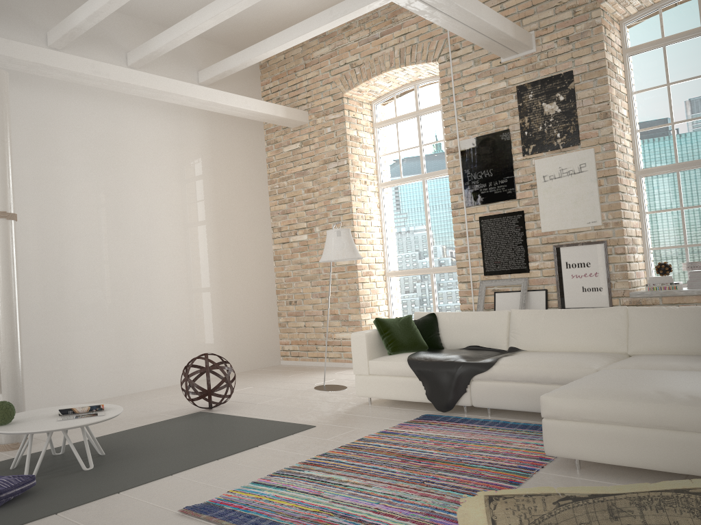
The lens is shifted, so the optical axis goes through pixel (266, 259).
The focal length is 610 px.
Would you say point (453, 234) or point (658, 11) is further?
point (453, 234)

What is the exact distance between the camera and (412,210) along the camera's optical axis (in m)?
8.40

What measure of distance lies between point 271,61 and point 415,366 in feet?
19.1

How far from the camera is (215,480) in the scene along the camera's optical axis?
3.65 metres

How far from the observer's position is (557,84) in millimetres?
6365

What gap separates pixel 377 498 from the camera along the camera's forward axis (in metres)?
3.14

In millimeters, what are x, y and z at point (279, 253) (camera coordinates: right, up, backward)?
(201, 93, -9239)

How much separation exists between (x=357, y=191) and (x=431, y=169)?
3.35 feet

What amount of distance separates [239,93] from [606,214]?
5271 millimetres

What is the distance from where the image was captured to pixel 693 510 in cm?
239

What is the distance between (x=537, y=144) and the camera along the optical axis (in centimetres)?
651

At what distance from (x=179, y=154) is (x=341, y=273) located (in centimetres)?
275

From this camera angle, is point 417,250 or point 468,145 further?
point 417,250

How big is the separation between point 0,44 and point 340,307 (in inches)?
204

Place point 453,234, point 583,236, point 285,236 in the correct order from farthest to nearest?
point 285,236, point 453,234, point 583,236

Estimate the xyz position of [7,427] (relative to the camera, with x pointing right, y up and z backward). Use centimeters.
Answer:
(-169, -110, -399)

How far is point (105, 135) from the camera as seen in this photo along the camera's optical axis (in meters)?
7.44

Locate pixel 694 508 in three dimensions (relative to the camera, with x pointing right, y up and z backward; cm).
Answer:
(168, -98, -239)

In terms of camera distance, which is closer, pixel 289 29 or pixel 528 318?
pixel 528 318

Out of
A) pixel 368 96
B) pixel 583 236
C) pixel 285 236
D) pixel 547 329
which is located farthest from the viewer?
pixel 285 236

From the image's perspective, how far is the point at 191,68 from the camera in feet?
27.9

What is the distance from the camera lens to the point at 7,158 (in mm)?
5032

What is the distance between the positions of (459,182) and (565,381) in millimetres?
3331
